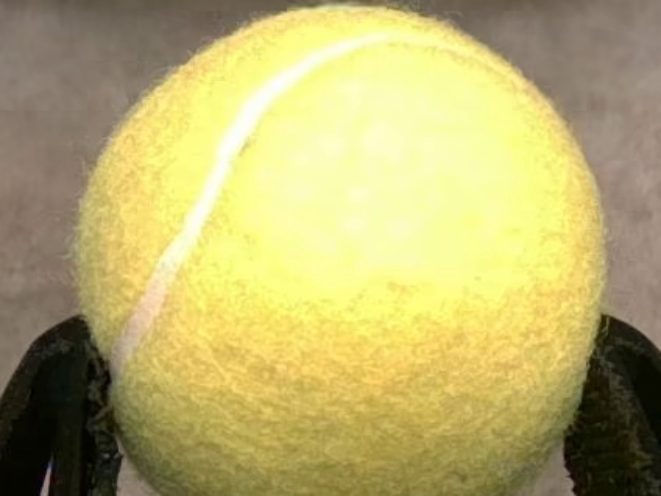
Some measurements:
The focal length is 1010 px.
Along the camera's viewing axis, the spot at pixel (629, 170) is 71.1 centimetres out.
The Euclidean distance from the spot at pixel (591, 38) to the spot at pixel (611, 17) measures 2.3 centimetres.
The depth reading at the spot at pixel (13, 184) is 67.5 centimetres.
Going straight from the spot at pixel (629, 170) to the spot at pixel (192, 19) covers 31.6 centimetres.
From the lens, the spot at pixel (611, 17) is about 75.3 centimetres away.
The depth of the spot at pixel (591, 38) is 74.5 centimetres.
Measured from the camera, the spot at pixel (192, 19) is 72.9 centimetres away.
